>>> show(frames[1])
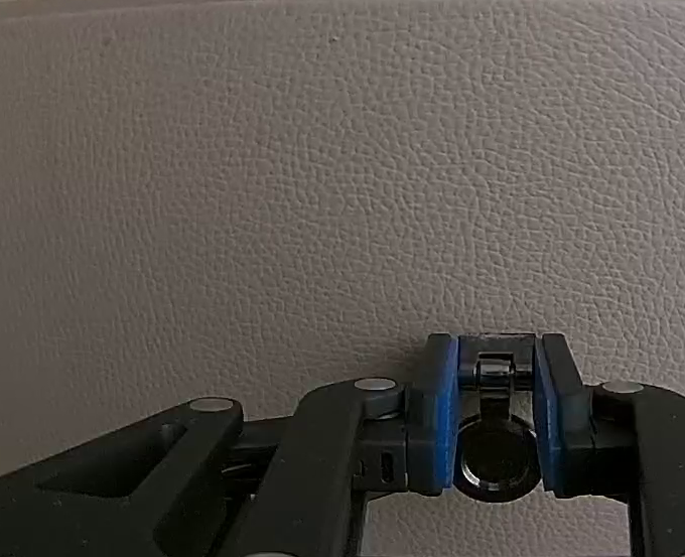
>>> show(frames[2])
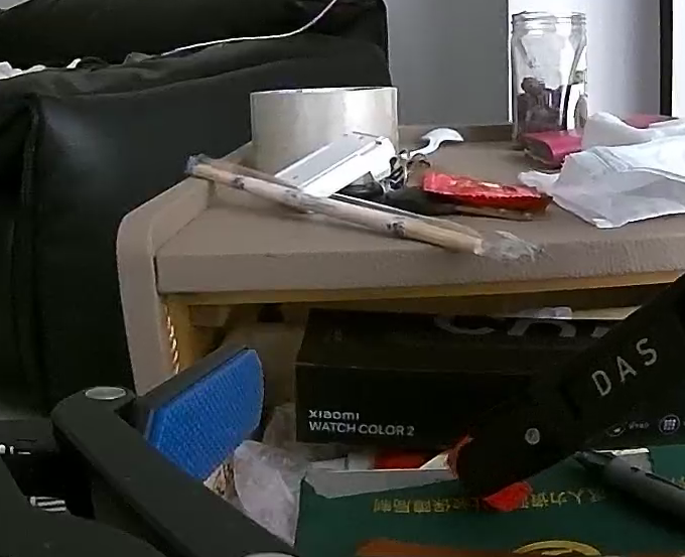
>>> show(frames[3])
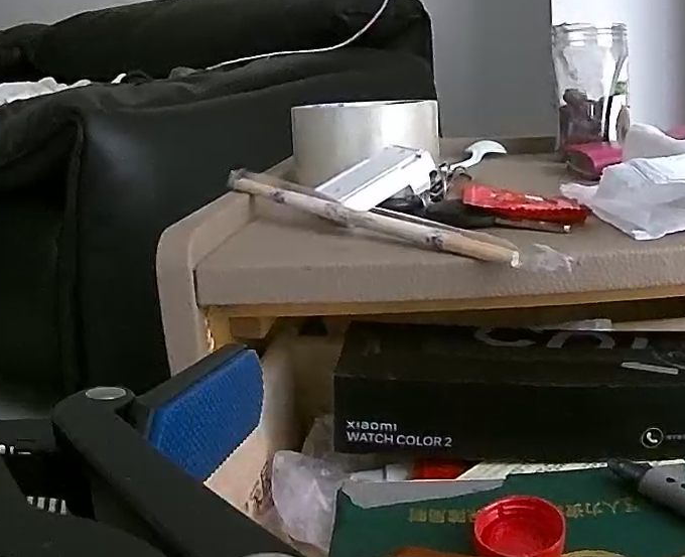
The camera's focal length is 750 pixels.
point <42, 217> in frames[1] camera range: 17.4 cm
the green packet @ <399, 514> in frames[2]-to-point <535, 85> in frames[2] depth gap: 27.2 cm
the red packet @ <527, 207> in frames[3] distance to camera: 32.0 cm
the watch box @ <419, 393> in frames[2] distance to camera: 28.0 cm
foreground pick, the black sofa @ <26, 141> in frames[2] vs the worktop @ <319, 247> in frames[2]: The worktop
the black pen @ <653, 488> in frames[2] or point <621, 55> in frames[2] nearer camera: The black pen @ <653, 488> in frames[2]
